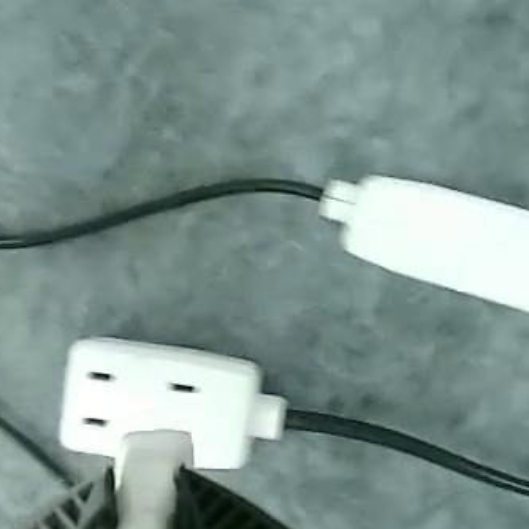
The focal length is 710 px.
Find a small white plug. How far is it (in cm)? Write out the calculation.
Position in the image: (498, 252)
Opposite edges: (435, 283), (461, 193)
Apparent size = √((461 − 435)² + (283 − 193)²) = 94 px
Physical size ≈ 2.0 cm
Depth = focal length × physical size ÷ apparent size = 710 × 2.0 ÷ 94 = 15.1 cm
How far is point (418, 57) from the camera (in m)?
0.19
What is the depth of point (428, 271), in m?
0.16
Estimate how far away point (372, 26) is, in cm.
18.8
